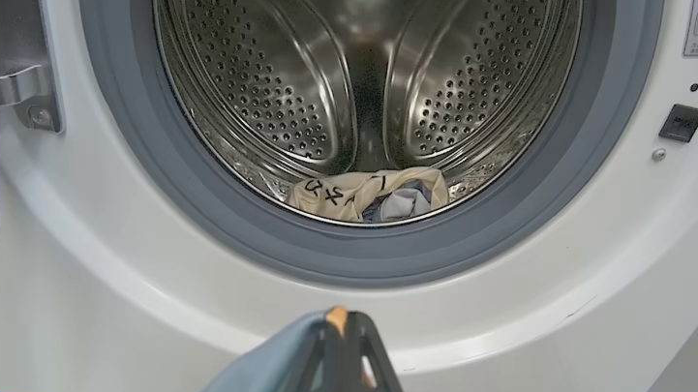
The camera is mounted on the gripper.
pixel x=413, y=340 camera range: 375 mm
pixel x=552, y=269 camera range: 344 mm
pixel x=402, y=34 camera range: 621 mm
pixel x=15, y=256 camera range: 319 mm
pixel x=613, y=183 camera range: 315 mm
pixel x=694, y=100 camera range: 288 mm
